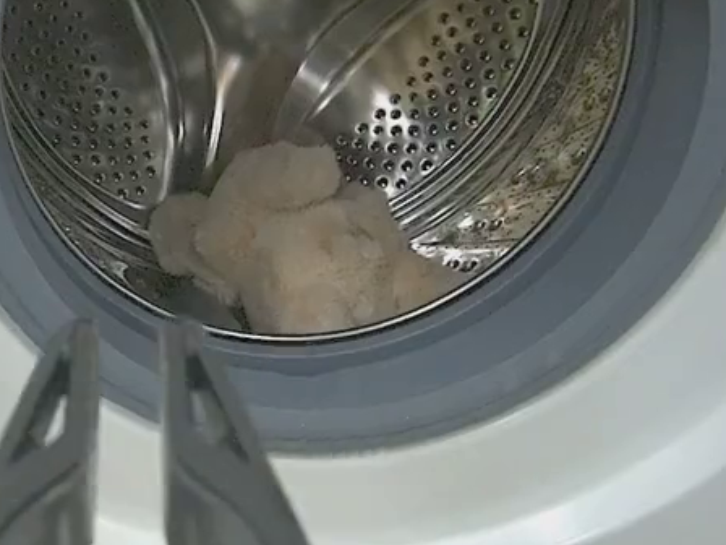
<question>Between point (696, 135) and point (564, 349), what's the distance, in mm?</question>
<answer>approx. 106 mm</answer>
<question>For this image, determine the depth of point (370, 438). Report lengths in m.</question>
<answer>approx. 0.417 m</answer>
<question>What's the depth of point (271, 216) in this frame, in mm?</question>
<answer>approx. 622 mm</answer>
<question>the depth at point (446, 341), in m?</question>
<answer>approx. 0.449 m</answer>
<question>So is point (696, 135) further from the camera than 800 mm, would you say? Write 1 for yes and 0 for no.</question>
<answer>0</answer>
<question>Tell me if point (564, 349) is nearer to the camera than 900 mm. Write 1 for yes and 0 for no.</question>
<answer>1</answer>
